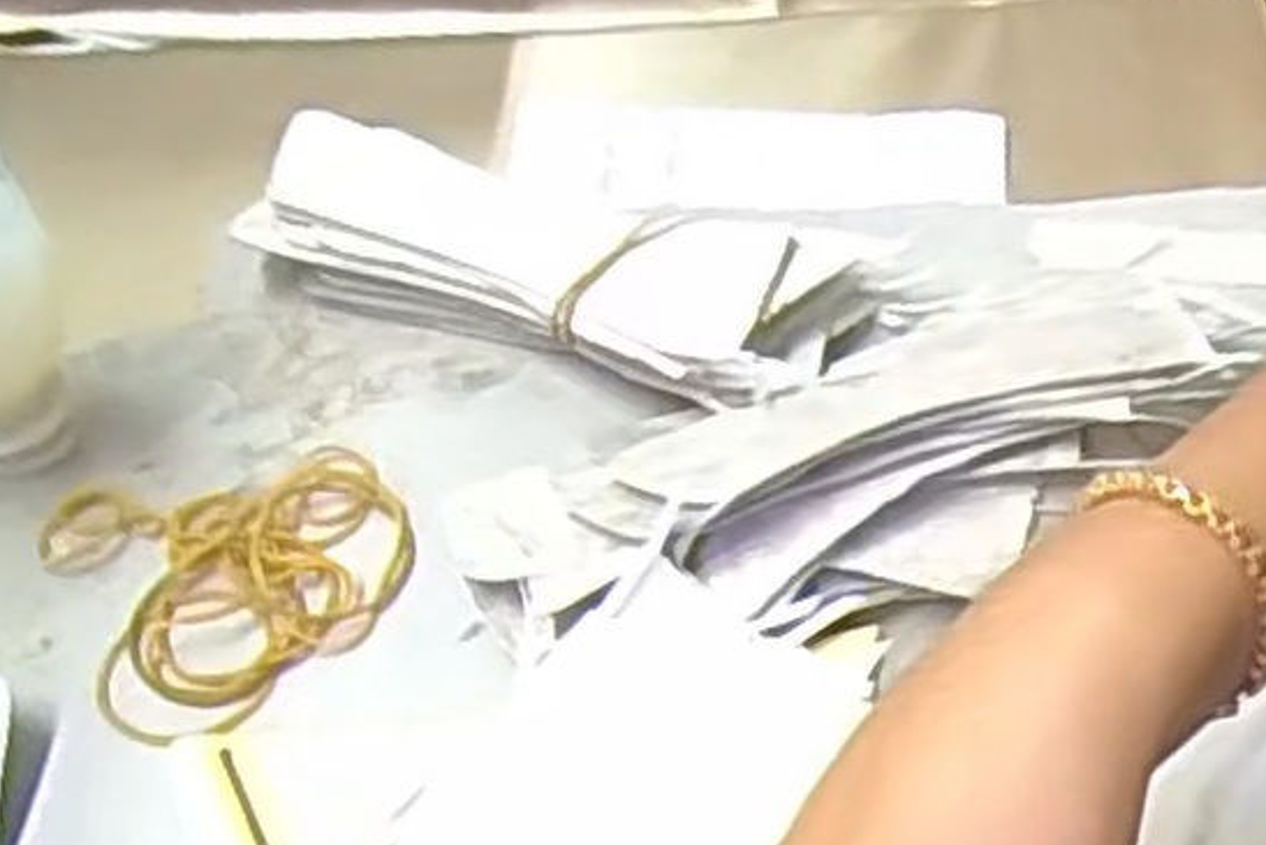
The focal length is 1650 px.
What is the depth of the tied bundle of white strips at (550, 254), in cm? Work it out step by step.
Edge pixels: (232, 218), (797, 379)
True size ≈ 16.3 cm
Size in pixels = √((797 - 232)² + (379 - 218)²) = 587 px
Distance = focal length · true size / size in pixels = 1650 · 16.3 / 587 = 45.8 cm
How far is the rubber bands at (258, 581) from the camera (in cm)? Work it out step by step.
Edge pixels: (49, 569), (397, 492)
True size ≈ 9.1 cm
Size in pixels = √((397 - 49)² + (569 - 492)²) = 356 px
Distance = focal length · true size / size in pixels = 1650 · 9.1 / 356 = 42.2 cm
